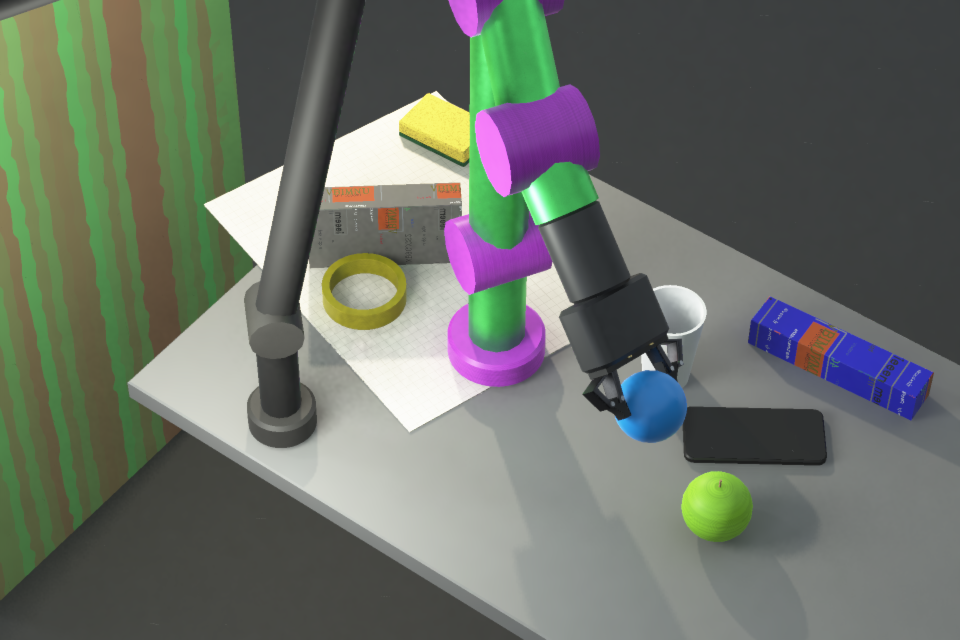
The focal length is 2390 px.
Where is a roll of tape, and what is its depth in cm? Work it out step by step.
Position in the image: (367, 315)
Opposite edges: (322, 291), (406, 291)
Span in pixels = 406 - 322 = 84 px
Physical span: about 9.2 cm
Distance from the camera = focal length * physical span / span in pixels = 2390 * 9.2 / 84 = 261.8 cm
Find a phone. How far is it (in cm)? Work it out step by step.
Position in the image: (754, 436)
Opposite edges: (683, 434), (824, 437)
Span in pixels = sqrt((824 - 683)^2 + (437 - 434)^2) = 141 px
Physical span: about 14.8 cm
Distance from the camera = focal length * physical span / span in pixels = 2390 * 14.8 / 141 = 250.9 cm
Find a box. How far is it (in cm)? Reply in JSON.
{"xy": [385, 222], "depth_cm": 263.2}
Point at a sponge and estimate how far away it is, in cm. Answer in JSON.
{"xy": [438, 128], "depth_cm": 279.8}
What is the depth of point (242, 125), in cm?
387.8
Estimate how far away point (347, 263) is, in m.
2.657
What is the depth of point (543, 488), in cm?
248.0
